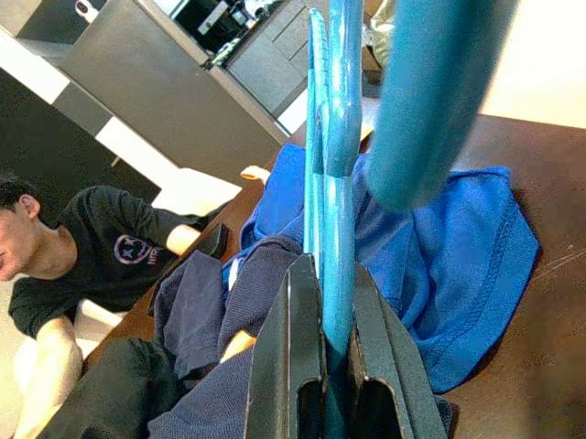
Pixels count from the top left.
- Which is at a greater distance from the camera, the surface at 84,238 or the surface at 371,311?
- the surface at 84,238
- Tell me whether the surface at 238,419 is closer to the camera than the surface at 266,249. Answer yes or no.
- yes
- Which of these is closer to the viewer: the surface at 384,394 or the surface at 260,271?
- the surface at 384,394
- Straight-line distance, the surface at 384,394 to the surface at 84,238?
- 0.935 m
